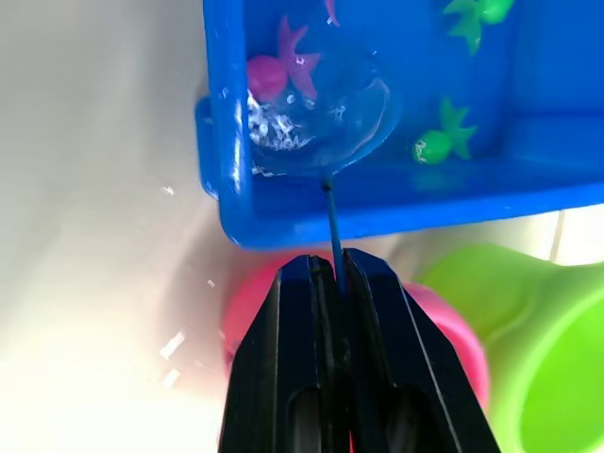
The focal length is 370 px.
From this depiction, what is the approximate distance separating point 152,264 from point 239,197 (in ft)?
0.312

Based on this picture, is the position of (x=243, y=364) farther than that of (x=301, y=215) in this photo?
No

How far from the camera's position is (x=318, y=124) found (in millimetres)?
162

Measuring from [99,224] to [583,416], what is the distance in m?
0.279

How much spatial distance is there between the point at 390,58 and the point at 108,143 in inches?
5.36

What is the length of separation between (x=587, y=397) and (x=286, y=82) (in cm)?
23.9

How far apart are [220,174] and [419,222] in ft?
0.234

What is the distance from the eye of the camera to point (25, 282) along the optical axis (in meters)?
0.161

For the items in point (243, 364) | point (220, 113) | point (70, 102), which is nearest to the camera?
point (243, 364)

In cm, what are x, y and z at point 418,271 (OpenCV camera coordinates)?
(7.3, 2.9, 23.0)

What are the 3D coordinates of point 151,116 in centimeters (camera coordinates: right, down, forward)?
(-6.6, -4.7, 16.1)

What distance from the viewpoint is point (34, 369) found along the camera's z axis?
0.560 ft

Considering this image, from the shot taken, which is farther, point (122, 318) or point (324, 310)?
point (122, 318)

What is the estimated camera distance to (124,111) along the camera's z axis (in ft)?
0.515

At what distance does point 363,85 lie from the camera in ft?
0.560

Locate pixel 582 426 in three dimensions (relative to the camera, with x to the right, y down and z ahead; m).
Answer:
(0.161, 0.116, 0.209)

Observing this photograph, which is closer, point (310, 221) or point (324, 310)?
point (324, 310)

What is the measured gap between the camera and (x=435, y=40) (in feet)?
0.618

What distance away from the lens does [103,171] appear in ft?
0.526

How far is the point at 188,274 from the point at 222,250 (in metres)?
0.021

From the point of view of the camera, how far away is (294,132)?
16.1 cm

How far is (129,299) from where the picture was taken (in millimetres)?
179

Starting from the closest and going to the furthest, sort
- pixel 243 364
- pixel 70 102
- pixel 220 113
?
pixel 243 364 → pixel 220 113 → pixel 70 102
